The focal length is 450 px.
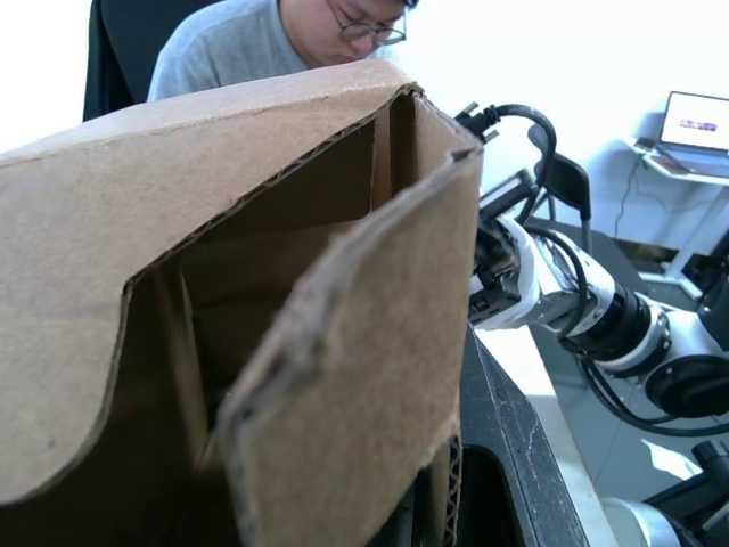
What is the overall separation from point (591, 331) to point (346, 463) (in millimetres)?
326

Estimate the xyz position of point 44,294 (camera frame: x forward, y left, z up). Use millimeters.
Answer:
(51, 37, -3)

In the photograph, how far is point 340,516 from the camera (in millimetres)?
61

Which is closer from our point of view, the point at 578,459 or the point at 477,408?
the point at 477,408

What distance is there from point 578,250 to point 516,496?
0.298m

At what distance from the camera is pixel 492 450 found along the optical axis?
0.205 feet

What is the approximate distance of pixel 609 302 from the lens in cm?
32.8

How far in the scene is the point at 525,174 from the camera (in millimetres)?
211

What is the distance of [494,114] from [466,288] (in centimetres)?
19.1

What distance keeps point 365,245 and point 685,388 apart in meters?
0.388

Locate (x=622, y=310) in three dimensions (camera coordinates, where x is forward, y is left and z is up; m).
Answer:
(0.332, -0.192, -0.028)

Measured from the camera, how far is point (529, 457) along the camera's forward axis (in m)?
0.061

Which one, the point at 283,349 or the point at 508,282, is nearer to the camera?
the point at 283,349

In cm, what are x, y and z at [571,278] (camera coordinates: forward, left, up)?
(30.5, -14.1, -0.4)

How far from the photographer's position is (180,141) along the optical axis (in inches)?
2.23

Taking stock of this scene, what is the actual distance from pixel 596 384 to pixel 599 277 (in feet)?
0.408

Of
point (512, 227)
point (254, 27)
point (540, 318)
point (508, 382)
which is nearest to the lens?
point (508, 382)

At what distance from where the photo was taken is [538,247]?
0.311 meters

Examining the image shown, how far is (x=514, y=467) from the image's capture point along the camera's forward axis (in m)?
0.060

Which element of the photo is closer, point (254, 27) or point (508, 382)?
point (508, 382)

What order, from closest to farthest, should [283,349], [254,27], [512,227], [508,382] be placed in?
[283,349] < [508,382] < [512,227] < [254,27]

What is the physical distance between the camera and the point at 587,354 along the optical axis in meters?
0.358
